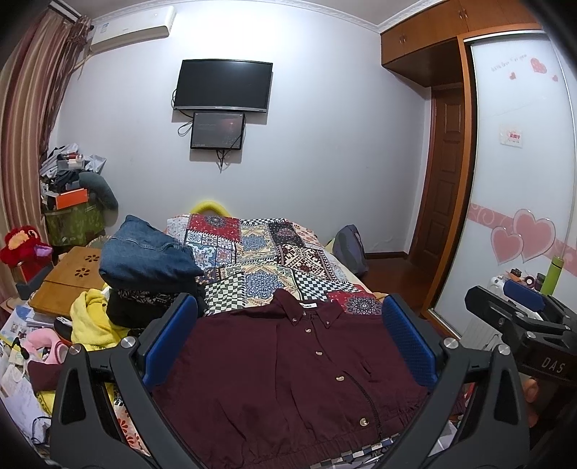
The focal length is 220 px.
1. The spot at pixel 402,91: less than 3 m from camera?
yes
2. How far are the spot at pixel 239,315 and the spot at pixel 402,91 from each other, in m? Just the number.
2.49
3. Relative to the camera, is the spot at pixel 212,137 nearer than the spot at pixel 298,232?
no
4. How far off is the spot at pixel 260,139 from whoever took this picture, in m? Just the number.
1.64
